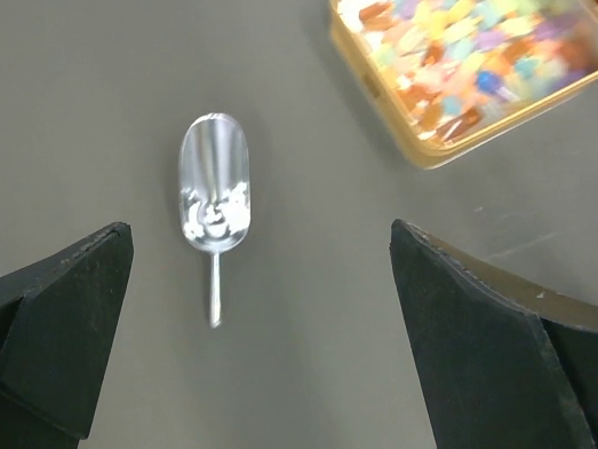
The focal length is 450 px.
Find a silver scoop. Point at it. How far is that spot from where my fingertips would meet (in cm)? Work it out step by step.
Where the fingertips would meet: at (258, 232), depth ≈ 14.9 cm
Silver scoop: at (213, 154), depth ≈ 38.1 cm
Ahead = object depth - fingertip depth = 38.1 - 14.9 = 23.2 cm
Right of the fingertips ≈ -3.7 cm
Down from the fingertips ≈ -3.7 cm
Straight-line distance = √(ahead² + right² + down²) = √(23.2² + (-3.7)² + (-3.7)²) = 23.8 cm
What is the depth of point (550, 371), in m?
0.065
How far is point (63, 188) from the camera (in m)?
0.451
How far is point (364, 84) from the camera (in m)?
0.425
